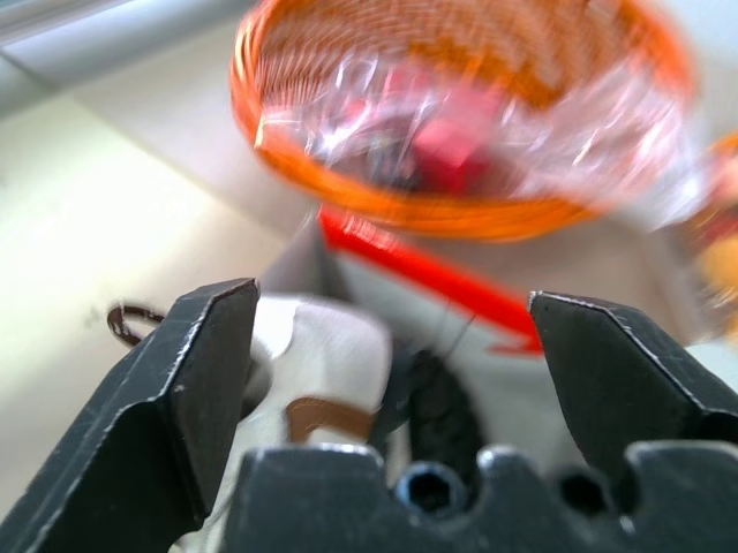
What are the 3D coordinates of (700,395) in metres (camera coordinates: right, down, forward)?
(0.044, 0.016, 0.059)

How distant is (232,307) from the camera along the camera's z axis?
8.4 centimetres

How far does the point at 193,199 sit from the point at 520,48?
249 millimetres

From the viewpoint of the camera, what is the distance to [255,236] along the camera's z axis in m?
0.28

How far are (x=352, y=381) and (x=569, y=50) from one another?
280mm

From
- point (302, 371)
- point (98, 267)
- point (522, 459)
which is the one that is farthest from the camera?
point (98, 267)

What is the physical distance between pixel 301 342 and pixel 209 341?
0.09 meters

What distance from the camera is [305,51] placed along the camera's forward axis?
0.32 m

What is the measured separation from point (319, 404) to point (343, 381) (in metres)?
0.01

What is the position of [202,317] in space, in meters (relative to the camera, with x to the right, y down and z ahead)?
(-0.026, 0.006, 0.072)

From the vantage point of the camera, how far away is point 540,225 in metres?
0.21

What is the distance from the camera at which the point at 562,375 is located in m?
0.09

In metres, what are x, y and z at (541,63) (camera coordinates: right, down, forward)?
(0.124, -0.150, 0.317)

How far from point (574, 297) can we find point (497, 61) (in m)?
0.29

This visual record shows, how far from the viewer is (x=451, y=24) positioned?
0.33 metres

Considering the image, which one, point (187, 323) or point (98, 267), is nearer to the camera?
point (187, 323)

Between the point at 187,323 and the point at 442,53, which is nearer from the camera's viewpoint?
the point at 187,323

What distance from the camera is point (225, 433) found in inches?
2.98

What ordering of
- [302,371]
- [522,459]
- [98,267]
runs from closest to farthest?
[522,459], [302,371], [98,267]

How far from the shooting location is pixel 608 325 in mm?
75

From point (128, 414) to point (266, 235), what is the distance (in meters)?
0.23

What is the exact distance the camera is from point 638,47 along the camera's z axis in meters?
0.28
